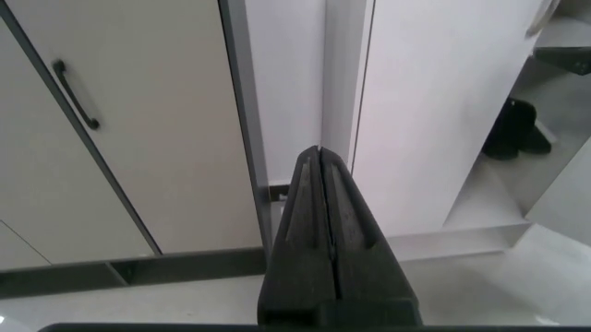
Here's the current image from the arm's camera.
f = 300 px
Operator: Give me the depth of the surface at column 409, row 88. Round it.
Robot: 0.43 meters.
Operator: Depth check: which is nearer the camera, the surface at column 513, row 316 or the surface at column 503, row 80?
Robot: The surface at column 503, row 80.
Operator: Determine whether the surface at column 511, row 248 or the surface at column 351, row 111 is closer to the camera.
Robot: The surface at column 351, row 111.
